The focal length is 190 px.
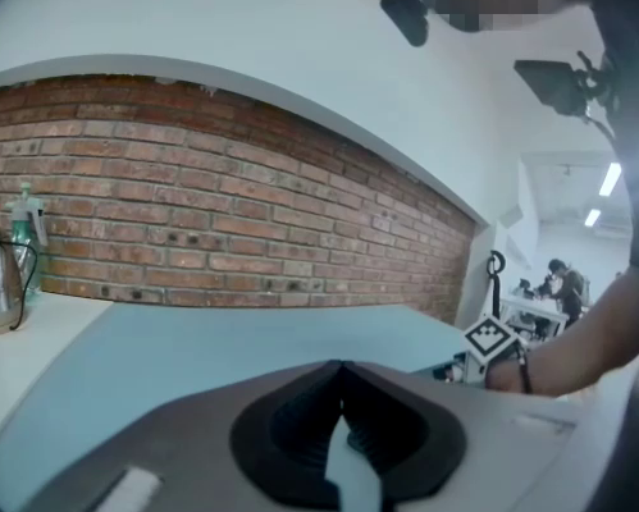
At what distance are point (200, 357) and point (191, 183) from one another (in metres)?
0.461

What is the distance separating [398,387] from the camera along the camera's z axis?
0.069 m

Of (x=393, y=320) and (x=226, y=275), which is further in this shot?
(x=393, y=320)

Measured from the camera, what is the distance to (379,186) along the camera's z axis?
808mm

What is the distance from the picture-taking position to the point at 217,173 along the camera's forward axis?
0.529m

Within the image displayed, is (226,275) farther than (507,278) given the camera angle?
No

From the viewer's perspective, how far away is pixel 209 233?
0.543 m

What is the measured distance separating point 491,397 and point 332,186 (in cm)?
73.0

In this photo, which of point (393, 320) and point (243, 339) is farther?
point (393, 320)

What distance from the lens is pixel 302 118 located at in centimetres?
61.3

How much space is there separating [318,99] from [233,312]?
0.692m

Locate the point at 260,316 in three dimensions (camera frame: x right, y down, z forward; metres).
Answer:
(-0.190, 0.192, 0.594)

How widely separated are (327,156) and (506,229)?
1821 millimetres

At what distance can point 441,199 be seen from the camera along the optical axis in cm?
104.9

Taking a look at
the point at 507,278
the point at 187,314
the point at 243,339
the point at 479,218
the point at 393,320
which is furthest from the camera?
the point at 507,278

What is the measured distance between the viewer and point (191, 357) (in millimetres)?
349

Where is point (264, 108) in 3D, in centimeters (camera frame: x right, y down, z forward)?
(-18.6, -48.2, 55.1)

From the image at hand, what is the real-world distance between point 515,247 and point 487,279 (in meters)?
1.592

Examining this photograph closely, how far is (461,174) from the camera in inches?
35.29

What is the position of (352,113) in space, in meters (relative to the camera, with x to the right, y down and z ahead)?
(0.097, -0.459, 0.545)

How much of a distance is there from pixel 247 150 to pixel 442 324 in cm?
103.7

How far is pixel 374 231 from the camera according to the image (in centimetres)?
82.7

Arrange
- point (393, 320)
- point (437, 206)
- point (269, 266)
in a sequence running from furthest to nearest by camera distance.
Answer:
point (437, 206) > point (393, 320) > point (269, 266)
